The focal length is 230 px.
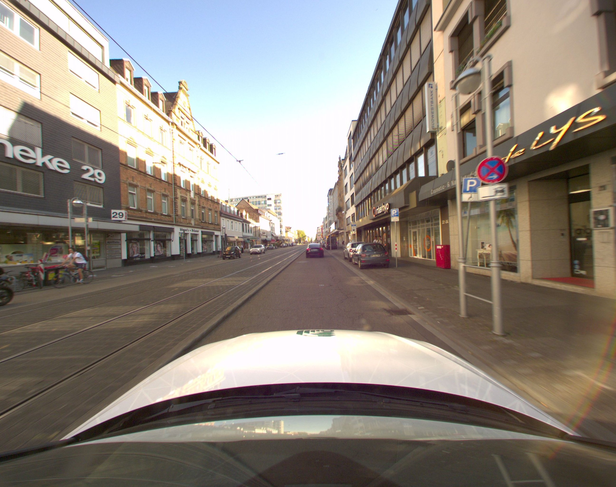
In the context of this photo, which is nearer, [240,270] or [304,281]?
[304,281]

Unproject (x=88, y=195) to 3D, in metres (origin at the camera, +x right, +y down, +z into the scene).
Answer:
(-16.76, -3.47, 17.28)

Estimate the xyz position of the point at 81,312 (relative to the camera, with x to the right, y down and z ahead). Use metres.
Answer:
(-5.44, 1.63, 5.43)

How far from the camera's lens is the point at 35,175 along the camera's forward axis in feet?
46.0

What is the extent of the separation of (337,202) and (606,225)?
55.4m

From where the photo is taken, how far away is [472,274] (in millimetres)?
8926

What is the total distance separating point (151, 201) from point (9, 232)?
10.3 meters

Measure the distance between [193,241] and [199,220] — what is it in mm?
3095

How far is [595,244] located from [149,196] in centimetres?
3042

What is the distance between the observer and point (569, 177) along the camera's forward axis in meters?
6.59

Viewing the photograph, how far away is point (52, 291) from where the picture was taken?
31.7 feet

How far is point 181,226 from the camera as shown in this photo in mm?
28812

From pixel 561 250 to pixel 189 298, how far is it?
35.5 ft

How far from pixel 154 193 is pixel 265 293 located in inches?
945

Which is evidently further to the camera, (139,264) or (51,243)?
(139,264)

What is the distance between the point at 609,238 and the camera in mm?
4915

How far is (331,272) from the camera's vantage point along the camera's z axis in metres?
11.9

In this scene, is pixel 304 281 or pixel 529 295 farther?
pixel 304 281

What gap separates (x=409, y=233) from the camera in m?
19.1

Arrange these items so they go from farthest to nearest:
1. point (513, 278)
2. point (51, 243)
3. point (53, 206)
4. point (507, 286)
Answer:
1. point (51, 243)
2. point (53, 206)
3. point (513, 278)
4. point (507, 286)

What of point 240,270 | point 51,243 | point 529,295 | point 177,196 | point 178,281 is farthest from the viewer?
point 177,196

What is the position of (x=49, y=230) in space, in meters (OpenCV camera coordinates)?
(-16.85, -0.73, 14.78)

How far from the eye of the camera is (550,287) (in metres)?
6.15
